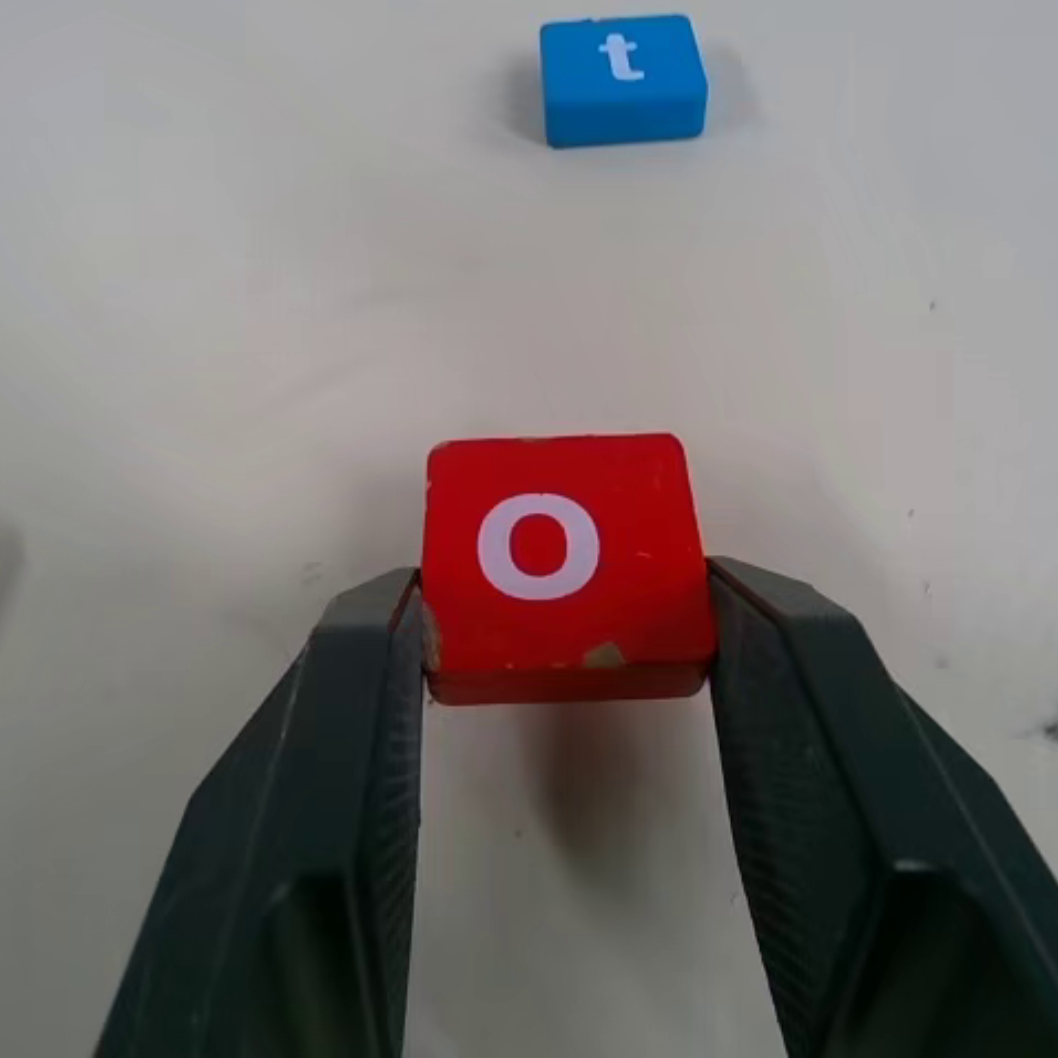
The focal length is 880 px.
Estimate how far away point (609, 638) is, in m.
0.093
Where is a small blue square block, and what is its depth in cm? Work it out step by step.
Position in the image: (625, 78)
Edge pixels: (542, 86), (705, 74)
Size in the image = sqrt((705 - 542)^2 + (86 - 74)^2) = 163 px
Physical size ≈ 3.0 cm
Depth = focal length * physical size / size in the image = 880 * 3.0 / 163 = 16.2 cm
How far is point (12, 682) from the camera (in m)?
0.119
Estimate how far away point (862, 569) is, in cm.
12.0
